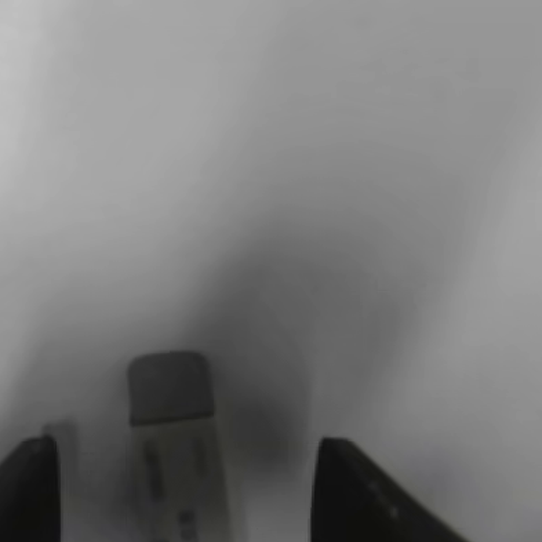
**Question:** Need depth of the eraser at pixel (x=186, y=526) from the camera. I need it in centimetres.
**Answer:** approximately 11 cm

